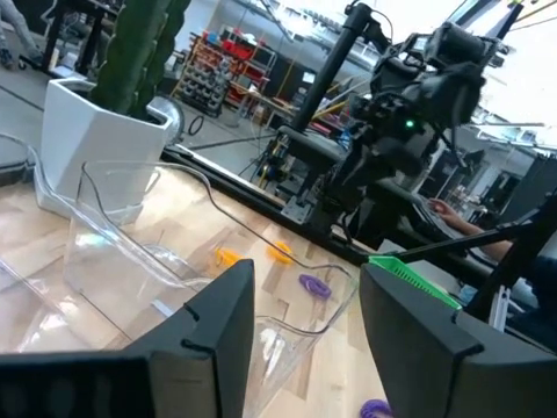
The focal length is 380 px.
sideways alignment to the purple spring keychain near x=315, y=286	Right: 3.8 centimetres.
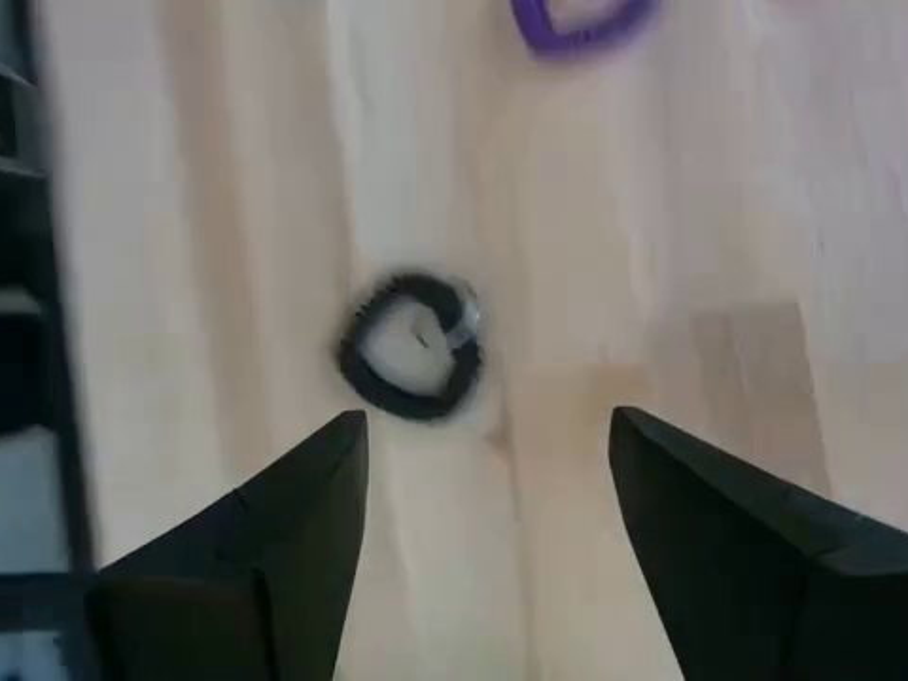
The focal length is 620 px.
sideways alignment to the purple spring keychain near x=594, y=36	Right: 3.5 centimetres.
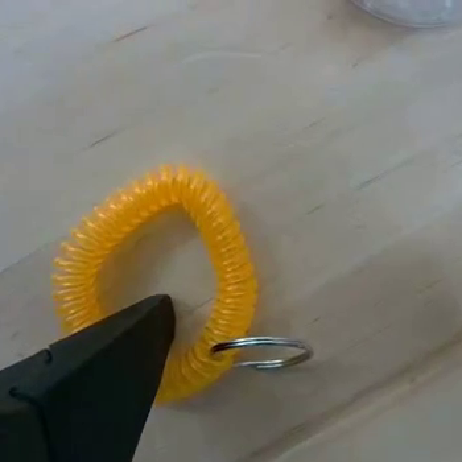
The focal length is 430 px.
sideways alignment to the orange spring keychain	Left: 3.5 centimetres.
